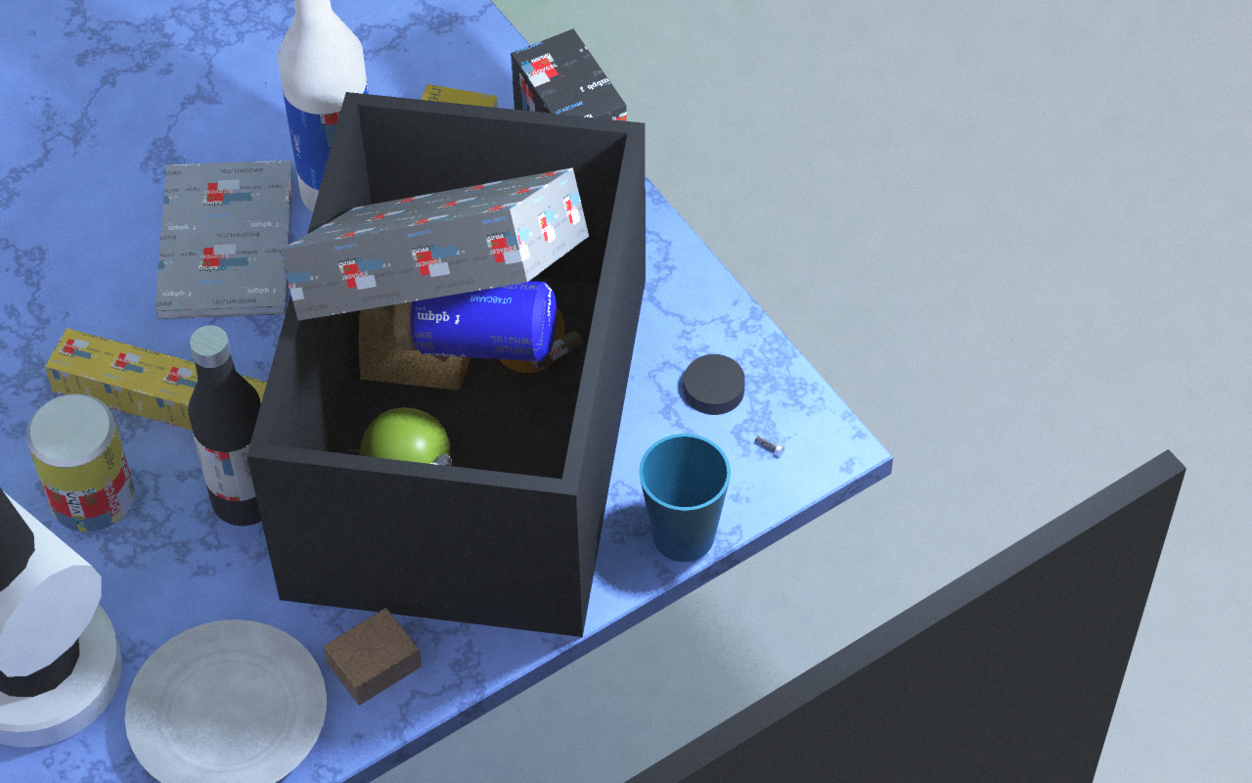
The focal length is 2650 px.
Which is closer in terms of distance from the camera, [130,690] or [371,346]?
[130,690]

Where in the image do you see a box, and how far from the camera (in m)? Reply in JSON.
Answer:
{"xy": [435, 245], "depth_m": 2.062}

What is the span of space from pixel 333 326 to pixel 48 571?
1.206ft

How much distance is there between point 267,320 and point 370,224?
321 mm

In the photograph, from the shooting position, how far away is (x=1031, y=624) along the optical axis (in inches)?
76.66

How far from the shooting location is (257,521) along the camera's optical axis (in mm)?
2286

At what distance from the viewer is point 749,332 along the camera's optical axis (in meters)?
2.40

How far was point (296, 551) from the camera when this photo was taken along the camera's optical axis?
217.3cm

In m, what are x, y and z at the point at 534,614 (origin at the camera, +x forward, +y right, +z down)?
(2.201, -0.076, 0.185)

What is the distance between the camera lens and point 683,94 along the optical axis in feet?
11.88

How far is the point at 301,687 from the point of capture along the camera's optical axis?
2.18 meters

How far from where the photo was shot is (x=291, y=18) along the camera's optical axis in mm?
2627

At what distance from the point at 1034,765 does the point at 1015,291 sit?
1.32m

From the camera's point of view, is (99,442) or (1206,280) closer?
(99,442)

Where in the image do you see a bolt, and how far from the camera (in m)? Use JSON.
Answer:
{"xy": [771, 445], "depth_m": 2.321}

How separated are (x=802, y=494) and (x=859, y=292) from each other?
1.16 metres

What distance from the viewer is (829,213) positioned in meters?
3.50

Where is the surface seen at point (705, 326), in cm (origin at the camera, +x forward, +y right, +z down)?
(240.5, 7.2, -5.9)

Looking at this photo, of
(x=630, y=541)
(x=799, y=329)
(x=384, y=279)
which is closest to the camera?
(x=384, y=279)
